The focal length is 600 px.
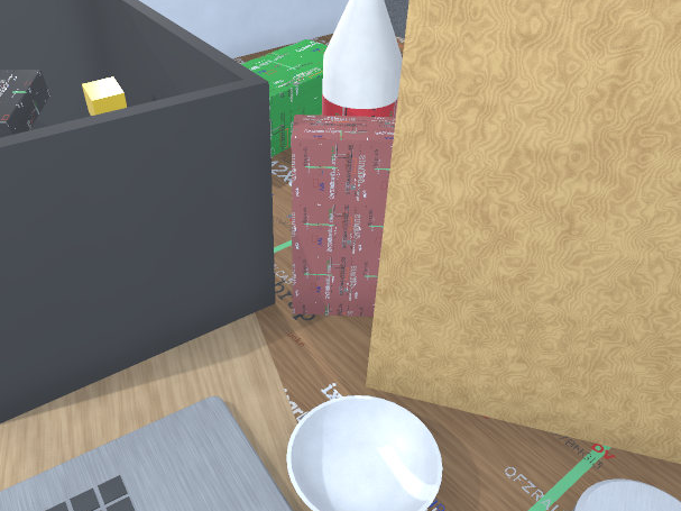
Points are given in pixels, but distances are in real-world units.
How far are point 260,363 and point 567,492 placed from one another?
10.07 inches

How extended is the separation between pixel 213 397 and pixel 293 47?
60.6 centimetres

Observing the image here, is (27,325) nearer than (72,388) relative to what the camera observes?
Yes

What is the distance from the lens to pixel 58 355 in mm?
449

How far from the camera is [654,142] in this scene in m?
0.324

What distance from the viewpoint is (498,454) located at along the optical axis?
1.489 ft

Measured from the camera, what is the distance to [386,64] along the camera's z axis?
1.832 feet

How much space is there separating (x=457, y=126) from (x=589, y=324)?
0.164 metres

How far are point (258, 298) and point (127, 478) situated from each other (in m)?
0.203

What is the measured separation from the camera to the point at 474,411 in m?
0.481

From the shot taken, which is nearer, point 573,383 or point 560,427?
point 573,383

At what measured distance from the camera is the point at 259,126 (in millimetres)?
455

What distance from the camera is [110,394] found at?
0.476 m

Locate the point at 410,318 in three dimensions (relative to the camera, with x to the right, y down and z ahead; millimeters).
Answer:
(51, 46, 440)

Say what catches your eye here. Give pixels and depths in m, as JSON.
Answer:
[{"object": "cube", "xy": [103, 96], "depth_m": 0.549}, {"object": "bowl", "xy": [364, 464], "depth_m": 0.435}, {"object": "box", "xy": [338, 211], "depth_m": 0.492}]

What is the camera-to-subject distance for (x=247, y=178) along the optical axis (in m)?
0.473

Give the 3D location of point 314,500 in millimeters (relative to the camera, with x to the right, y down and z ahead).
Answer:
(-18, 166, 400)
